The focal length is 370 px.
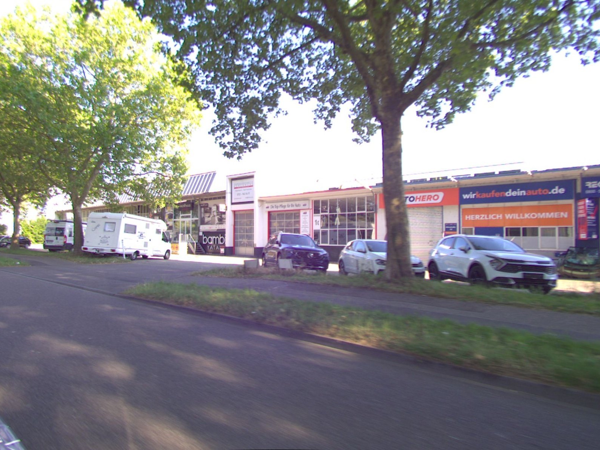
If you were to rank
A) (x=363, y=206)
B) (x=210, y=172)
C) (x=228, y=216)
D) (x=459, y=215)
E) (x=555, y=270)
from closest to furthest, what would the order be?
(x=555, y=270) → (x=459, y=215) → (x=363, y=206) → (x=228, y=216) → (x=210, y=172)

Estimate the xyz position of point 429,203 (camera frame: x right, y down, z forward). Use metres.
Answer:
(8.03, -1.30, 23.85)

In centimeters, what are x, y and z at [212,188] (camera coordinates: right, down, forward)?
(-947, -384, 3996)

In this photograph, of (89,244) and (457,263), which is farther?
(89,244)

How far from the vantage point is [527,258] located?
9558 mm

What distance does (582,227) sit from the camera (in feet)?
62.5

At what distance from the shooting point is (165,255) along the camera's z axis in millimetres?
26561

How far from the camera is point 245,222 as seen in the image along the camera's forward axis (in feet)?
119

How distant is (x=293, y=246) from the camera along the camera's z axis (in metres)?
13.2

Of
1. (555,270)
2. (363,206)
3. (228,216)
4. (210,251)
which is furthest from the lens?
(210,251)

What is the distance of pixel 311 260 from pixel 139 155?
1768cm

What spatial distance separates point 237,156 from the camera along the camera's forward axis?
13.3 m

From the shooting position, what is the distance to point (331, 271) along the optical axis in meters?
11.7

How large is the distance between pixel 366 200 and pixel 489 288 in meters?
18.9

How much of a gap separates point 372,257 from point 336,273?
1.24 meters

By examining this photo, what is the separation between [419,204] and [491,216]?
13.9ft

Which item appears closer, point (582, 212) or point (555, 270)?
point (555, 270)

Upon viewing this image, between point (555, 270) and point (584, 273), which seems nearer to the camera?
point (584, 273)

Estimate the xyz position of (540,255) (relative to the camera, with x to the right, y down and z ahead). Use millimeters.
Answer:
(5957, 728, 9666)

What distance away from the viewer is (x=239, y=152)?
13.1 metres

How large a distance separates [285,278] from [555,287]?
20.9ft

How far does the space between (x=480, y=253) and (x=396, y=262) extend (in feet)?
8.57

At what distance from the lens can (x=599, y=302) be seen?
693cm
